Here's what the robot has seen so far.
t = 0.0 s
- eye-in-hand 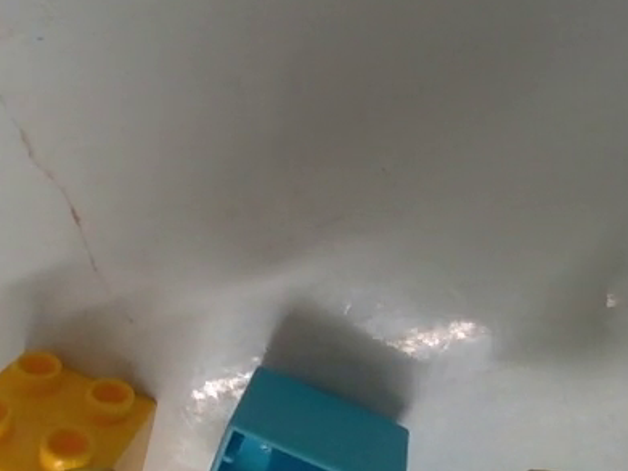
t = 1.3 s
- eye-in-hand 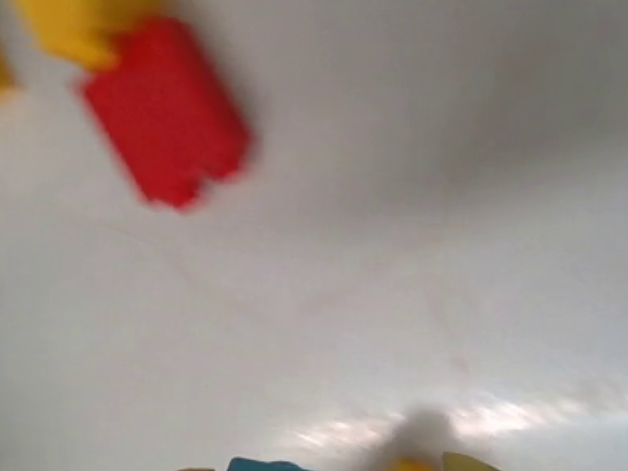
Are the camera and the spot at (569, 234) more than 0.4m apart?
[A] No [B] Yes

A

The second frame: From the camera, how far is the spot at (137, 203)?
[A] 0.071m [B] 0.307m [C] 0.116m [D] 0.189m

D

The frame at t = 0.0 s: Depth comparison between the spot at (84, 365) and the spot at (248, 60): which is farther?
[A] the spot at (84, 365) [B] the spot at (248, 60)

A

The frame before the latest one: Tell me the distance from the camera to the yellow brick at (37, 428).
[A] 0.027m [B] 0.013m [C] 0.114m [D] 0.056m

C

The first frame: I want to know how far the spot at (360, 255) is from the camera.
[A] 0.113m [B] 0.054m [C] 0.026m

A

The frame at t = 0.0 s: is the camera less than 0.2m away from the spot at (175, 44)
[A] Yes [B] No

A

